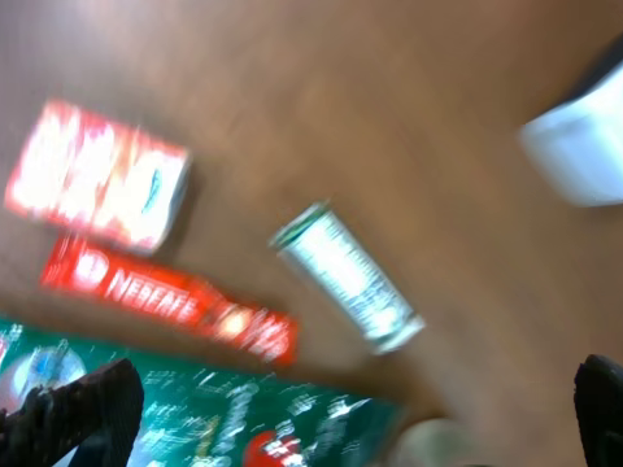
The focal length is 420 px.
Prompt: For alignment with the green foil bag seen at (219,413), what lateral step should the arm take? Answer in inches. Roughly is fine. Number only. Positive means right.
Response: -3

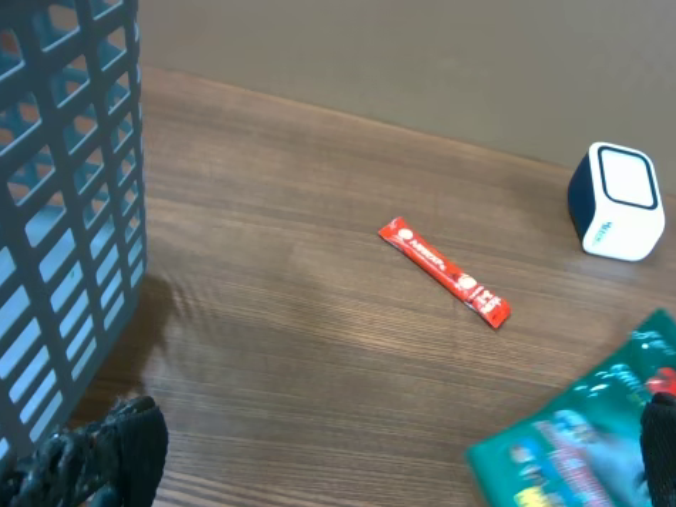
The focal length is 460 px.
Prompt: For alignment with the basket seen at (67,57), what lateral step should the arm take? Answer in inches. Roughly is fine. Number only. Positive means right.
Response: -5

